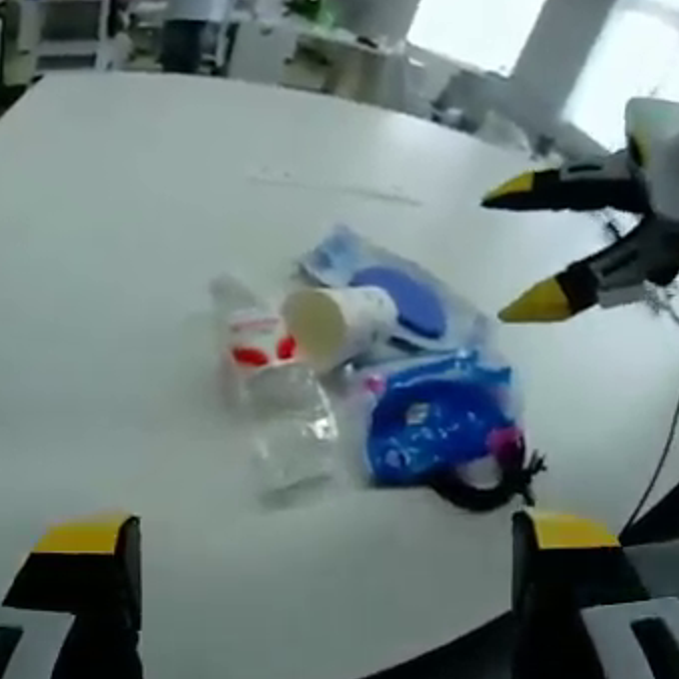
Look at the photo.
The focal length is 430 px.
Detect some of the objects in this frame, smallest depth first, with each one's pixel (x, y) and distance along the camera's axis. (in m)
clear plastic bottle: [295, 427], 0.270 m
paper cup: [331, 327], 0.310 m
blue plastic package: [429, 415], 0.319 m
blue oval object: [419, 311], 0.434 m
white office chair: [217, 47], 2.345 m

